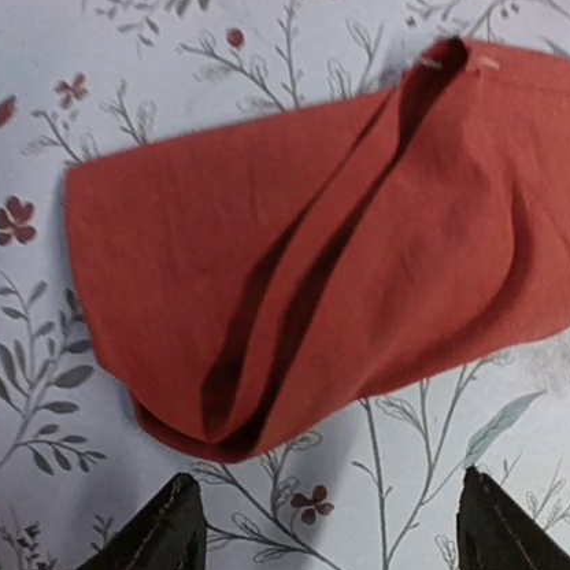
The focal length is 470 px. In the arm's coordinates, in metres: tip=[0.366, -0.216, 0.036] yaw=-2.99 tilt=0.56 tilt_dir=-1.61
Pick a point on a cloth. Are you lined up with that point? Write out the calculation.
Cloth: pixel (296, 295)
Going straight down, the gripper lands at: (319, 455)
Error right in the picture ≈ -0.006 m
Error up in the picture ≈ 0.045 m
Picture right, in the arm's axes = (cos(yaw), sin(yaw)) = (cos(-2.99), sin(-2.99)) = (-0.989, -0.151)
Picture up, in the arm's axes = (-sin(yaw), cos(yaw)) = (0.151, -0.989)
Move = error right · picture right + error up · picture up = -0.006 · (-0.989, -0.151) + 0.045 · (0.151, -0.989) = (0.013, -0.044) m
Goal = tip + move = (0.366, -0.216) + (0.013, -0.044) = (0.379, -0.260) m
Length of the move = √(0.013² + (-0.044)²) = 0.046 m
Lined up (within 0.02 m)? 0.046 ≥ 0.02, so no
